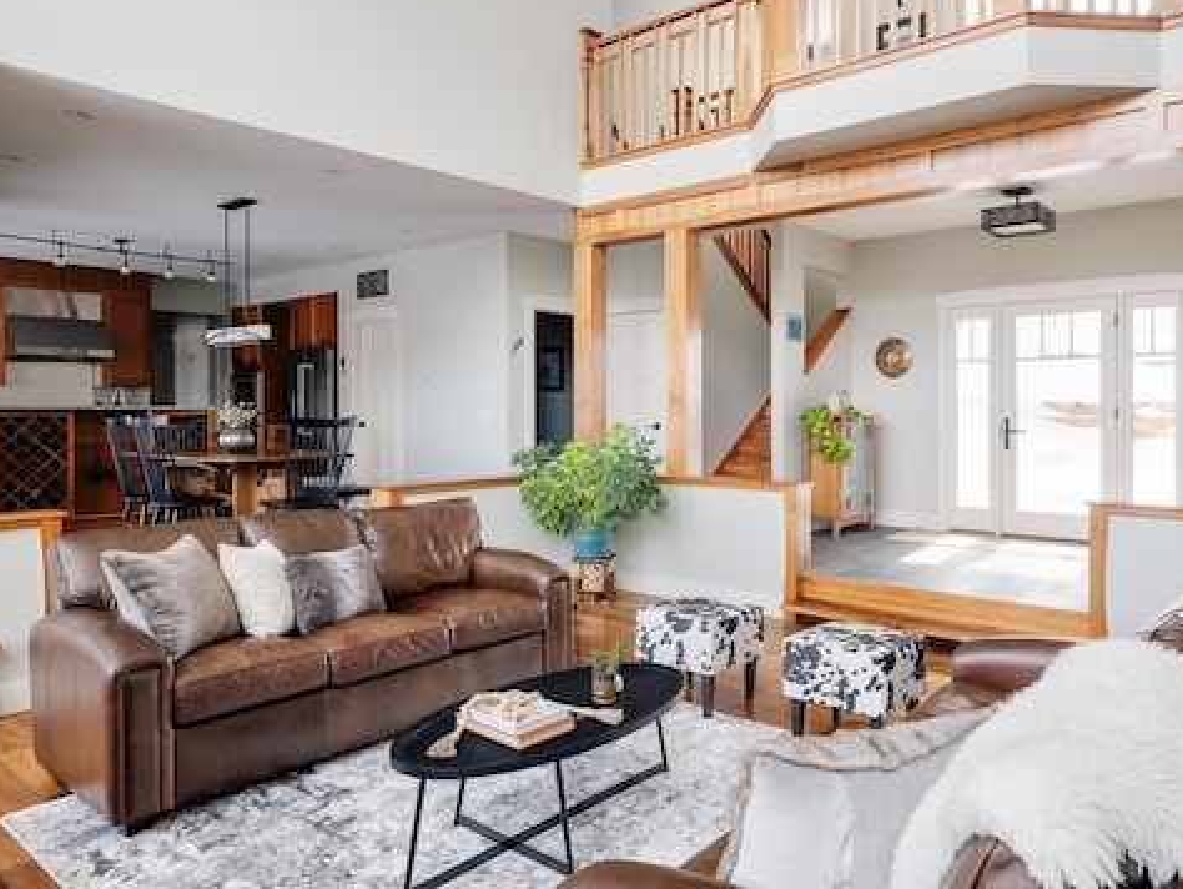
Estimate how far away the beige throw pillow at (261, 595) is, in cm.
318.0
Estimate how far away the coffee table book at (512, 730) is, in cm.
234.6
